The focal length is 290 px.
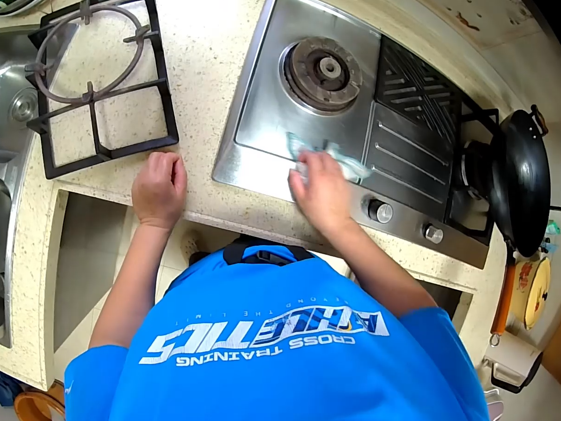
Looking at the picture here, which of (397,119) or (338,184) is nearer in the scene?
(338,184)

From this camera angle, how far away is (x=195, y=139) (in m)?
0.443

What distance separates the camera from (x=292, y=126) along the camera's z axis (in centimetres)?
48.2

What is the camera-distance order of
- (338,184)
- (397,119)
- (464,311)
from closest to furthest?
1. (338,184)
2. (397,119)
3. (464,311)

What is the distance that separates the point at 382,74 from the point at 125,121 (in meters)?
0.503

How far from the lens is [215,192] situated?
457mm

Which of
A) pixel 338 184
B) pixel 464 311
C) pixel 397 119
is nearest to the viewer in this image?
pixel 338 184

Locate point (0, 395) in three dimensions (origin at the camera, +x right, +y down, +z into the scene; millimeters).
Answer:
(-1566, 1028, 734)

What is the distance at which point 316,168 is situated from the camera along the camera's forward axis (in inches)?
16.95

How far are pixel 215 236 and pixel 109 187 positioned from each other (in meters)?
0.829

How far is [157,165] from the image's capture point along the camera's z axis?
1.248 ft

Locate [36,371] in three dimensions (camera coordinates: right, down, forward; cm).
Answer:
(-49.0, 32.2, 34.6)

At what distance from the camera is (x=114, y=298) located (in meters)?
0.325

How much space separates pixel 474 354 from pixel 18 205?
1343mm

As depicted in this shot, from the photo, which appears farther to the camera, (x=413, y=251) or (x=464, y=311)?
(x=464, y=311)

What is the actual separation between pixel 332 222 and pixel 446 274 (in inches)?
17.22

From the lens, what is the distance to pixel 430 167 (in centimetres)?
58.0

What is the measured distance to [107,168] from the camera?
0.404 metres

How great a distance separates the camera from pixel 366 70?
0.537m

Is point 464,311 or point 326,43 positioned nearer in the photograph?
point 326,43

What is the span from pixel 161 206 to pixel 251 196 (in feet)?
0.506

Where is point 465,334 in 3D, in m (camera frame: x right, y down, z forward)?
(0.605, 0.362, 0.700)

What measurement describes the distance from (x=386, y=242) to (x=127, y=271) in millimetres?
482
